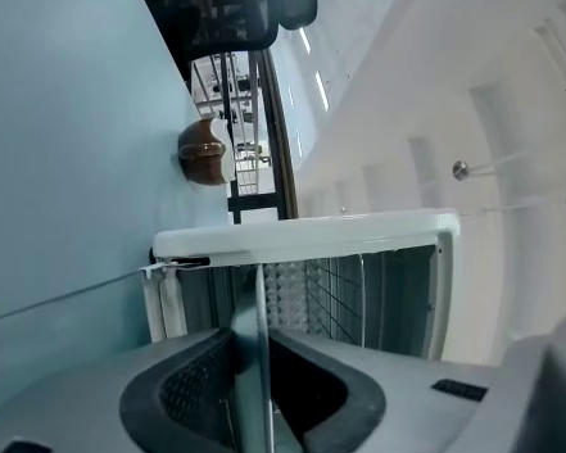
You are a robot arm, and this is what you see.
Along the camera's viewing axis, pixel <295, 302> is 0.379 m out.
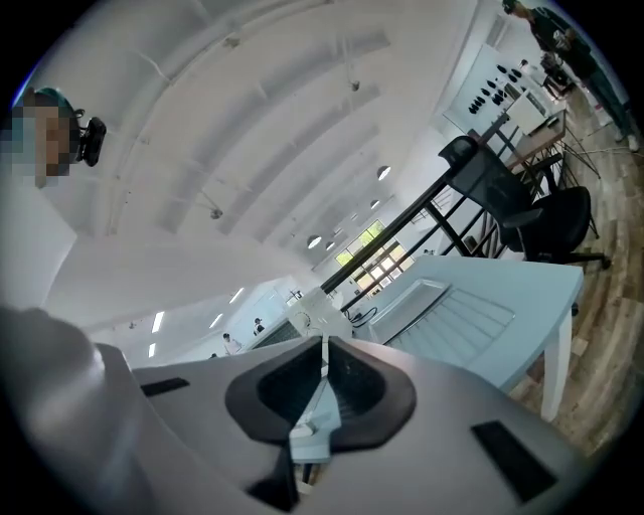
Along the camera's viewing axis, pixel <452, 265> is 0.474 m out.
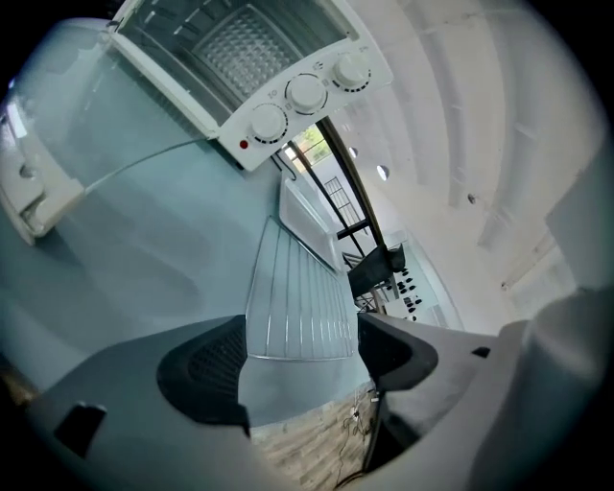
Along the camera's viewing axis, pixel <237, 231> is 0.178 m out.
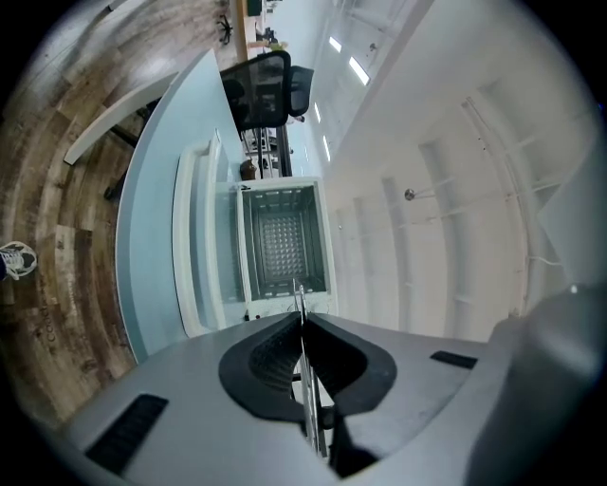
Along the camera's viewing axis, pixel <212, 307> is 0.160 m out.
